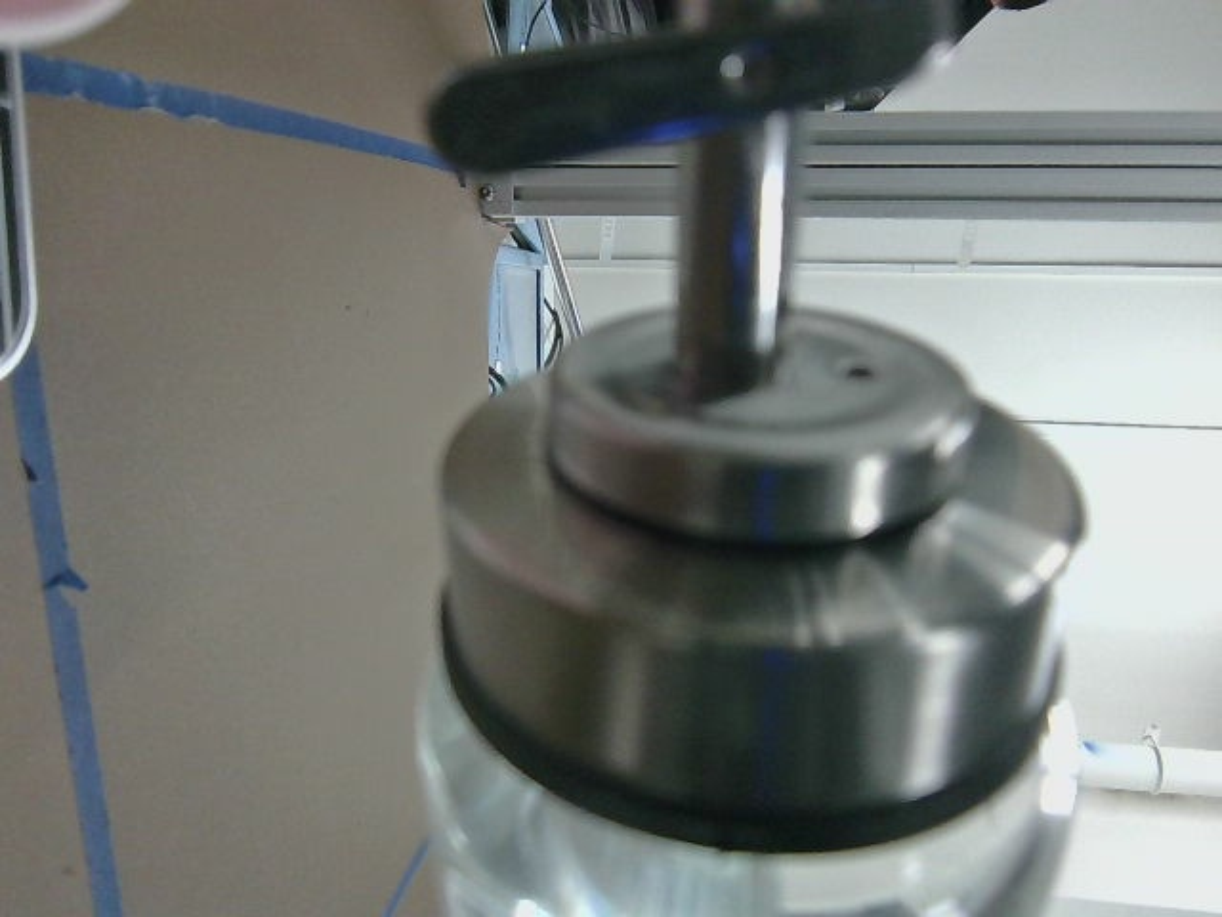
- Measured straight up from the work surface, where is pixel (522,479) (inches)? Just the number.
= 4.9
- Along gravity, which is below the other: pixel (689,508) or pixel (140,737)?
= pixel (140,737)
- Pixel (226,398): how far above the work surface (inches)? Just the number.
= 0.0
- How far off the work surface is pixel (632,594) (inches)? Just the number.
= 6.2
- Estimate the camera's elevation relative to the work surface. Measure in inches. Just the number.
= 7.0
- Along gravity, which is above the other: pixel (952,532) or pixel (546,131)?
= pixel (952,532)
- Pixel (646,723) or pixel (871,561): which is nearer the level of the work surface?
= pixel (646,723)
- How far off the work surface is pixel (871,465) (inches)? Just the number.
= 8.2
